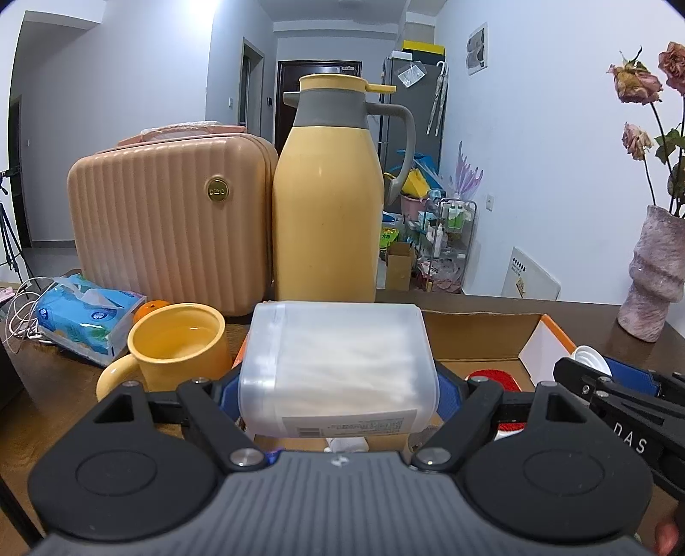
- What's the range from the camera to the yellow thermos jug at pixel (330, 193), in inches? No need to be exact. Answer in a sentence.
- From the lens, the yellow thermos jug at pixel (330, 193) is about 13 inches away.
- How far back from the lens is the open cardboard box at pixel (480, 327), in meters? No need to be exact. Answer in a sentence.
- The camera sees the open cardboard box at pixel (480, 327) at a depth of 0.34 meters.
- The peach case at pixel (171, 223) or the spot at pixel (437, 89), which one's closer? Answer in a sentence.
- Of the spot at pixel (437, 89) and the peach case at pixel (171, 223), nearest the camera position is the peach case at pixel (171, 223).
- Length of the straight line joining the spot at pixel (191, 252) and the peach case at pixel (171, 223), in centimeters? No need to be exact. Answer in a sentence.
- The segment joining the spot at pixel (191, 252) and the peach case at pixel (171, 223) has a length of 4 centimeters.
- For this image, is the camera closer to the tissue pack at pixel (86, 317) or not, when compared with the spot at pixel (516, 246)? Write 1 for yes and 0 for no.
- 1
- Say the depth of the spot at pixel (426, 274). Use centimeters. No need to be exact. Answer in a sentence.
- From where the picture was taken, the spot at pixel (426, 274) is about 210 centimeters away.
